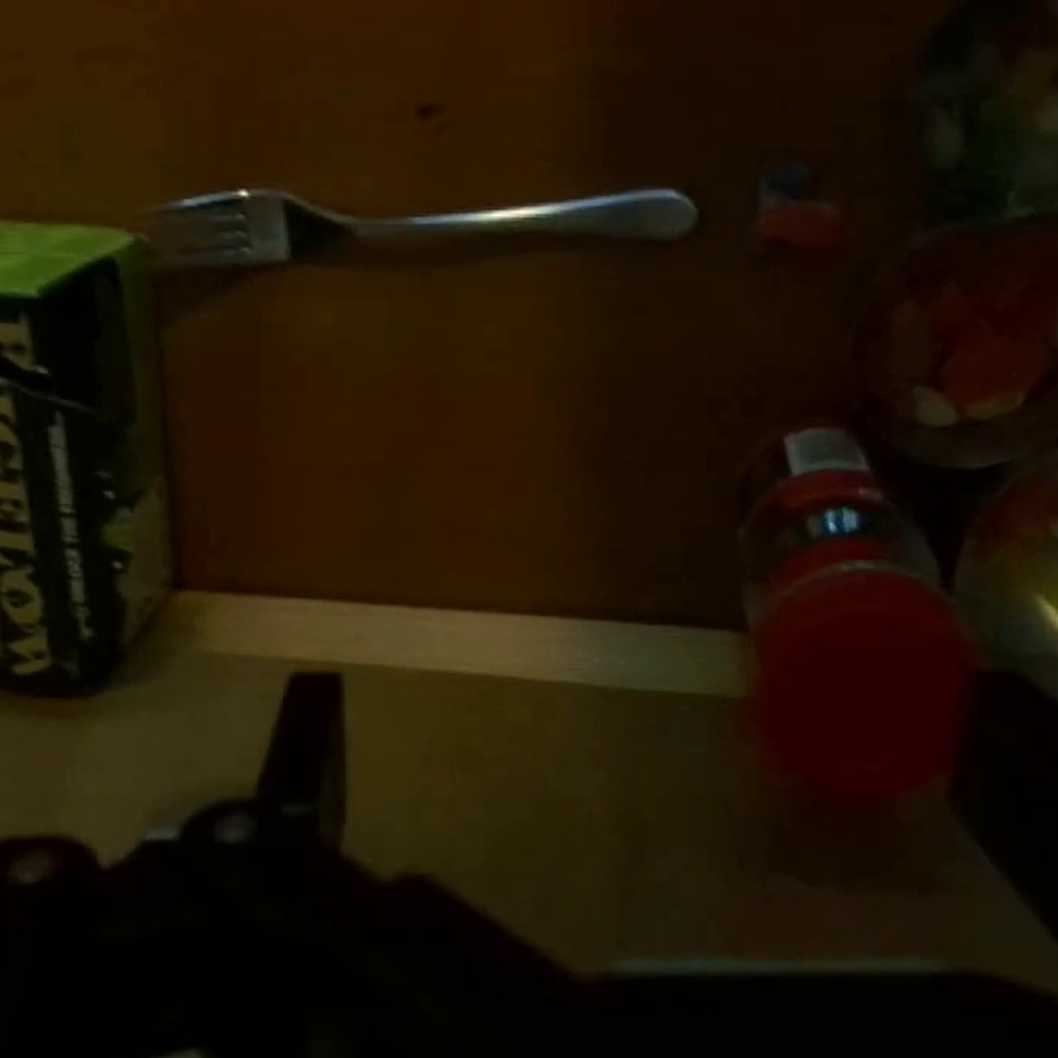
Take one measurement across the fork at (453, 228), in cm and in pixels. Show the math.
Real size ~ 17.9 cm
Endpoints: (145, 228), (694, 228)
Apparent size = 694 - 145 = 549 px
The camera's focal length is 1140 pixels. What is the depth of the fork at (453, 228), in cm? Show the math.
Distance from the camera = focal length * real size / apparent size = 1140 * 17.9 / 549 = 37.2 cm
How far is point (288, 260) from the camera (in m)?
0.382
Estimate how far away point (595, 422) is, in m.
0.387
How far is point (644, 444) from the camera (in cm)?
38.7
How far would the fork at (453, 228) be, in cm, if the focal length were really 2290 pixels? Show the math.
Distance from the camera = focal length * real size / apparent size = 2290 * 17.9 / 549 = 74.7 cm
